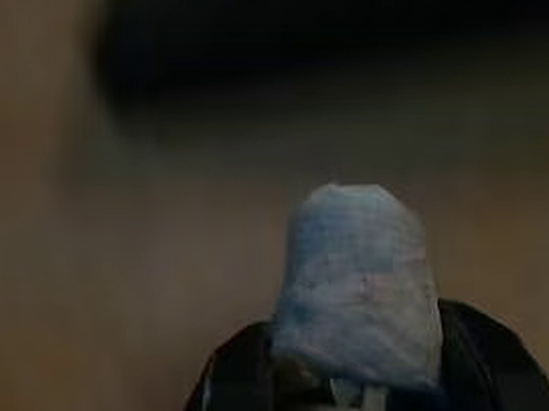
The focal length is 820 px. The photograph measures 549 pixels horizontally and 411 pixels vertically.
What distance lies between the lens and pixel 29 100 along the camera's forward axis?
215 millimetres

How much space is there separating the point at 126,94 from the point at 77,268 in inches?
1.60

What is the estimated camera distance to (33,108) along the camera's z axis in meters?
0.213

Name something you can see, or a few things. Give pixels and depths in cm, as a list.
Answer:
- small pale scrap (353, 278): 10.1 cm

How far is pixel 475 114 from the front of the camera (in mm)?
169

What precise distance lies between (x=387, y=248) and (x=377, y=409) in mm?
23

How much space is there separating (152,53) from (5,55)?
0.073m

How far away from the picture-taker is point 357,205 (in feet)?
0.366

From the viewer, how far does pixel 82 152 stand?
0.197 metres

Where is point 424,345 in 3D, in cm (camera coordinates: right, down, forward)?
(1.8, 1.6, 9.6)

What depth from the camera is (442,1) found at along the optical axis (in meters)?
0.151

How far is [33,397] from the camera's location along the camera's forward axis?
0.516ft

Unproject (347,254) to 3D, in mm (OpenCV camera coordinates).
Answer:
(9, 6, 104)

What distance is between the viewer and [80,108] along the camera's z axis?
0.682ft
